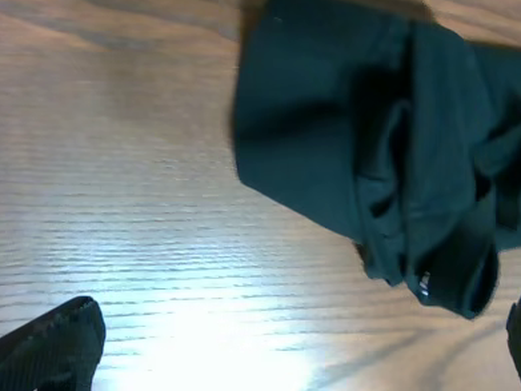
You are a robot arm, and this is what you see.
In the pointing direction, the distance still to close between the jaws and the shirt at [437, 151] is 12.7 centimetres.
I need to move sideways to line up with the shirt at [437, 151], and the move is 6.6 centimetres to the right.
